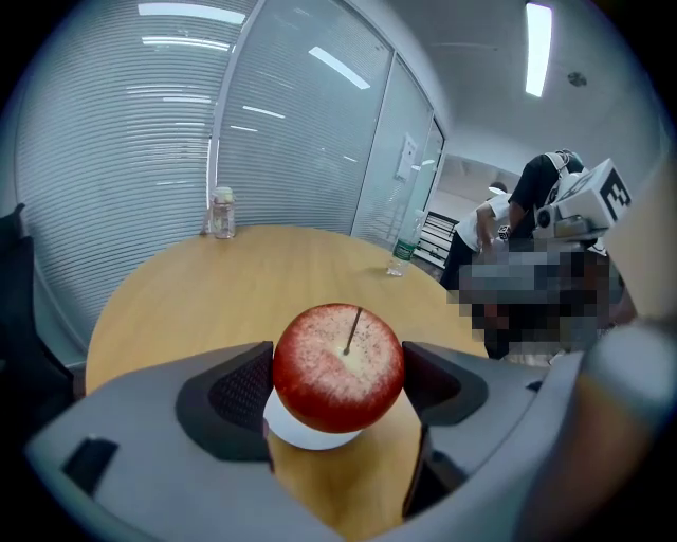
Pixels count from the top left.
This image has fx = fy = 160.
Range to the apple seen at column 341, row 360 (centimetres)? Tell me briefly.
The apple seen at column 341, row 360 lies at roughly 6.1 cm from the camera.
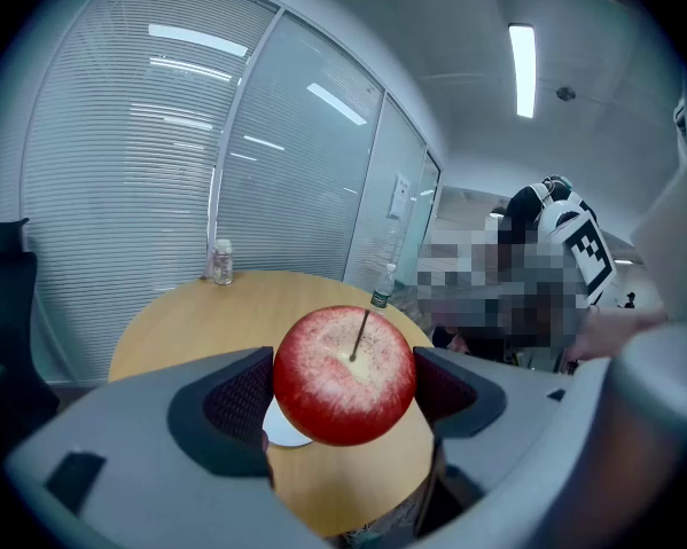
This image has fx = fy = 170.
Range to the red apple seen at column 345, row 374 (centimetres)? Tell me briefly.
The red apple seen at column 345, row 374 lies at roughly 5.9 cm from the camera.
